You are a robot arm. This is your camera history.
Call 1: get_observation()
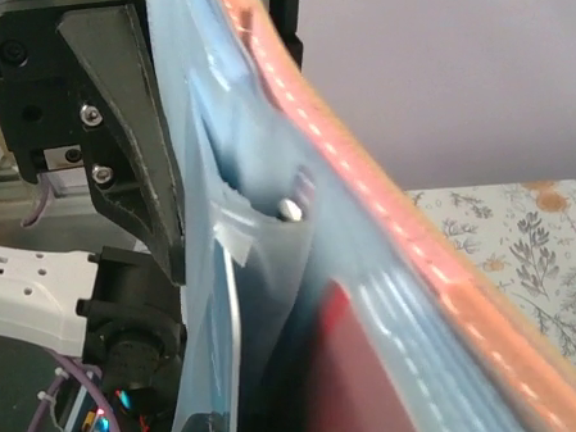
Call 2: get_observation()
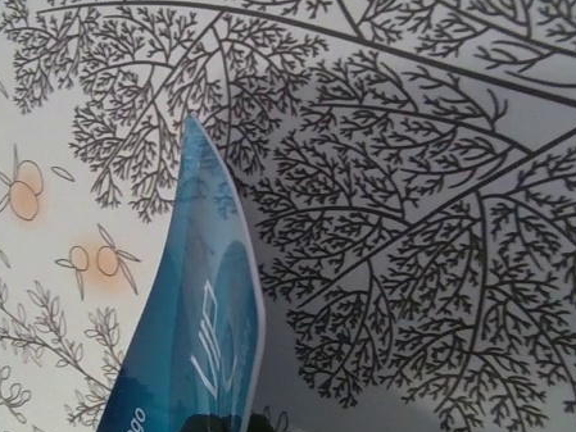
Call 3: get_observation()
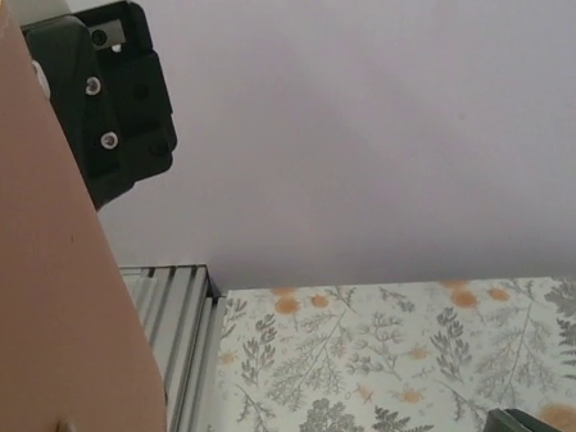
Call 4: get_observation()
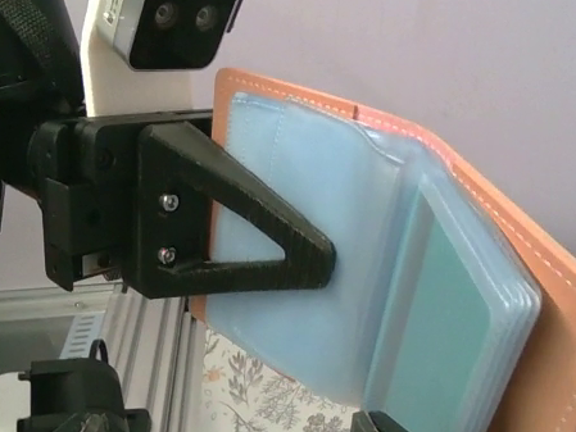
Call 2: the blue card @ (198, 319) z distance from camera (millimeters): 97
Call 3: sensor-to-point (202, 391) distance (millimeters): 562
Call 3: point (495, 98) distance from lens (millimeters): 605
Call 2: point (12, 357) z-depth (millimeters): 138
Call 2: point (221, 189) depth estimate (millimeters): 93
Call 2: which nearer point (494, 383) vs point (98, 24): point (494, 383)
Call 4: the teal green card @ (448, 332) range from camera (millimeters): 122
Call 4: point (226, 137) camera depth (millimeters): 195
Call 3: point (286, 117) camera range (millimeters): 618
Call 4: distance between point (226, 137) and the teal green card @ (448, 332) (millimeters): 106
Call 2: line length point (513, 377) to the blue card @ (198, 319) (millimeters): 51
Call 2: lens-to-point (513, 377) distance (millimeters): 84
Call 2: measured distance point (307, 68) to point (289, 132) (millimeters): 11
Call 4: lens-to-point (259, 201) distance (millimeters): 179
